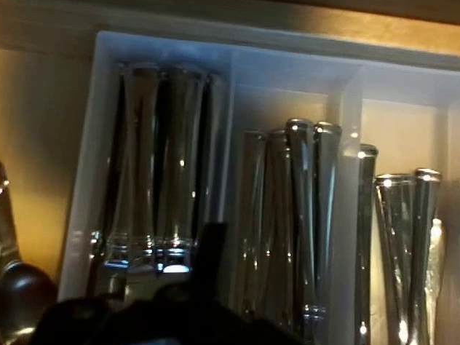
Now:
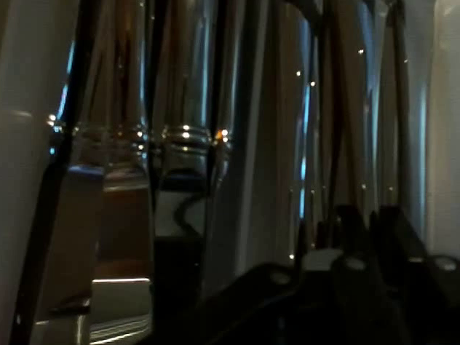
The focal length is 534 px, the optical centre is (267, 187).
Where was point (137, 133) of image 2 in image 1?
[148, 241]
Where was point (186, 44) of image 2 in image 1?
[177, 182]
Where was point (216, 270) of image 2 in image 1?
hidden
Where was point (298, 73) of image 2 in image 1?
[248, 197]
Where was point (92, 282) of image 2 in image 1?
hidden
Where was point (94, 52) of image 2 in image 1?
[119, 188]
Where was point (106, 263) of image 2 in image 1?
hidden
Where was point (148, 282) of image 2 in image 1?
hidden
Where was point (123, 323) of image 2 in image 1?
out of view
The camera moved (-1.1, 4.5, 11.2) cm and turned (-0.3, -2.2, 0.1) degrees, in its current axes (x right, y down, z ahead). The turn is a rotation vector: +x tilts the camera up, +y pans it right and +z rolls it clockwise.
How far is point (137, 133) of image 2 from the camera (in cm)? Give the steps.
Match in image 1: (148, 241)
Lens distortion: small
With the camera's turn undone = (148, 241) rotated by (0.3, 2.2, -0.1) degrees = (169, 238)
Parallax in y = 238 − 133 = 105 px
Pixels from centre = 238 − 187 = 51 px
Depth = (focal length × move down − pixels from centre × move ahead) ÷ parallax = (534 × 4.5 − 51 × 11.2) ÷ 105 = (2403 − 571.2) ÷ 105 = 1831.8 ÷ 105 = 17.4 cm
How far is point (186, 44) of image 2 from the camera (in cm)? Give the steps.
Match in image 1: (177, 182)
Lens distortion: small
With the camera's turn undone = (177, 182) rotated by (0.3, 2.2, -0.1) degrees = (198, 179)
Parallax in y = 179 − 44 = 135 px
Pixels from centre = 179 − 187 = -8 px
Depth = (focal length × move down − pixels from centre × move ahead) ÷ parallax = (534 × 4.5 − (-8) × 11.2) ÷ 135 = (2403 − (-89.6)) ÷ 135 = 2492.6 ÷ 135 = 18.5 cm
